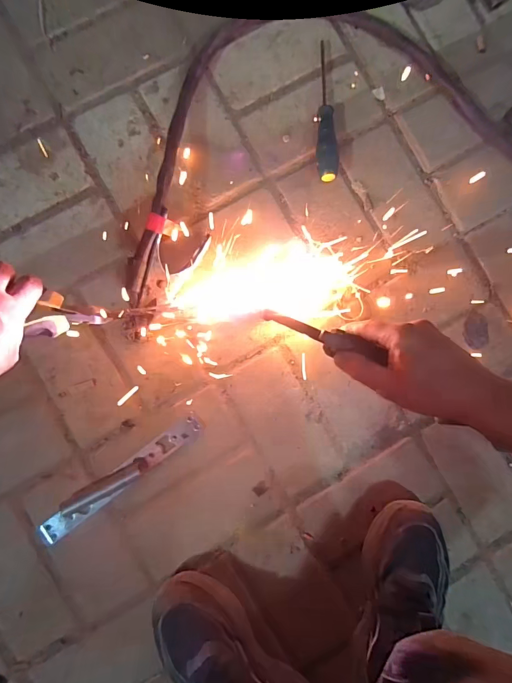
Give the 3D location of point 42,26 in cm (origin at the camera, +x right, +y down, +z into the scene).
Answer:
(-28.3, -41.8, 45.3)

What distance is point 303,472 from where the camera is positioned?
0.46 metres

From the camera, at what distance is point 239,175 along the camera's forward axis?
46.7 cm

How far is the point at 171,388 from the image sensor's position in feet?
1.50

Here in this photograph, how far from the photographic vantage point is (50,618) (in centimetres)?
44.3

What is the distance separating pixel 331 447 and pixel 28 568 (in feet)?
1.39

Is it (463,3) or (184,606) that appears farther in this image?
(463,3)

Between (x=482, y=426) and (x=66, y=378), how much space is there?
18.33 inches

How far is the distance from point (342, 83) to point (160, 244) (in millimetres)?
347

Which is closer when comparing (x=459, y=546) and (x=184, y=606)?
(x=184, y=606)

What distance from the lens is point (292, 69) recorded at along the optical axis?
1.562ft

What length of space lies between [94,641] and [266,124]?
2.383 feet

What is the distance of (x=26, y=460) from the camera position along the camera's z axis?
17.44 inches

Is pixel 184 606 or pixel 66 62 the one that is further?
pixel 66 62

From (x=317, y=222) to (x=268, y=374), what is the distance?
22.1cm

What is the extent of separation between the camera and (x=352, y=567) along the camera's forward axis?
458 mm

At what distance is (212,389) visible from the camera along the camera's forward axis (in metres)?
0.46

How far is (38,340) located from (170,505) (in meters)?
0.28

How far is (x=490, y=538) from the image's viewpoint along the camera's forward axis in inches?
18.94

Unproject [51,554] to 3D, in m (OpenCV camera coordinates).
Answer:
(-0.266, 0.277, 0.445)

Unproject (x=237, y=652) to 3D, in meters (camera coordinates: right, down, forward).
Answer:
(-0.021, 0.353, 0.389)
